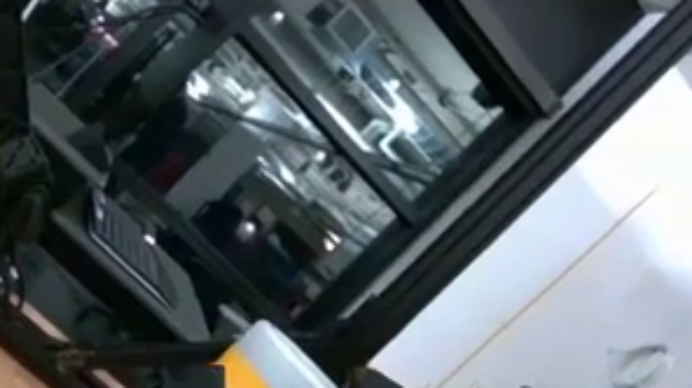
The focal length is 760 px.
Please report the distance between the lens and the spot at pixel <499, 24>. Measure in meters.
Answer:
It's about 3.755 m away.
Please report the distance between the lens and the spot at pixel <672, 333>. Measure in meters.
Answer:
It's about 3.566 m away.
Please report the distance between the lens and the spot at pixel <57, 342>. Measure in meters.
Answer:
It's about 0.721 m away.
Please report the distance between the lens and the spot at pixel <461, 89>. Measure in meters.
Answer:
It's about 3.918 m away.
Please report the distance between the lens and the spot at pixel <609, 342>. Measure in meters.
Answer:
It's about 3.547 m away.
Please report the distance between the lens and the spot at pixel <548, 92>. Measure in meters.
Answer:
It's about 3.808 m away.
